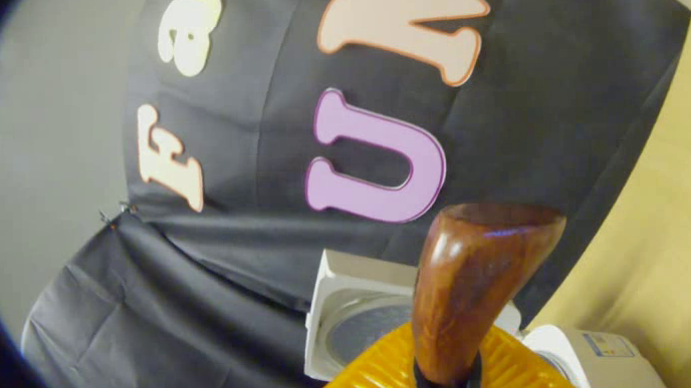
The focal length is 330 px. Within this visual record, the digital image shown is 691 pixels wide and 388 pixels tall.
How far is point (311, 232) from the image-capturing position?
2.523 feet

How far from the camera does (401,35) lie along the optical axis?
0.50 meters

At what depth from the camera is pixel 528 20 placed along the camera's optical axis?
16.52 inches

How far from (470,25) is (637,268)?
534 millimetres

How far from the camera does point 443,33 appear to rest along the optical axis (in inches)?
19.03

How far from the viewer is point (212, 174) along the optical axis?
0.78 meters

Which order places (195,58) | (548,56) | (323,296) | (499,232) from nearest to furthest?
(499,232)
(323,296)
(548,56)
(195,58)

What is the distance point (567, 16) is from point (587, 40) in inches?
2.51

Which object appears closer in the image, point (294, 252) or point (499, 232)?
point (499, 232)

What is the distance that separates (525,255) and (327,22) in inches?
23.98

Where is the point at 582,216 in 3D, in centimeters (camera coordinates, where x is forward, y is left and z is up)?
(51.9, -47.1, -5.6)

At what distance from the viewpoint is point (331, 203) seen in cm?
71.0

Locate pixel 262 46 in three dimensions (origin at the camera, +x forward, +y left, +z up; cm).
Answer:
(59.9, 19.8, 33.8)

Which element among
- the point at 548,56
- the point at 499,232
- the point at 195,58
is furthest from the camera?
the point at 195,58

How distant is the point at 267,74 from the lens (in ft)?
2.04

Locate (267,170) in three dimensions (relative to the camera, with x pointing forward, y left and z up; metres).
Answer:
(0.726, 0.182, 0.058)

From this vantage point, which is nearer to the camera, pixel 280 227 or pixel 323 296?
pixel 323 296

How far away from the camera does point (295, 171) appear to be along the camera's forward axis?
0.71m

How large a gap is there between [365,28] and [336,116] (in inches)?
7.90

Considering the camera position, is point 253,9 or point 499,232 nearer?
point 499,232

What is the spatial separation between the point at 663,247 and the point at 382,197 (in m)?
0.53

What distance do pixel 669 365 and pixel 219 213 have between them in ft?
3.21

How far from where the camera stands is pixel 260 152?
0.71m
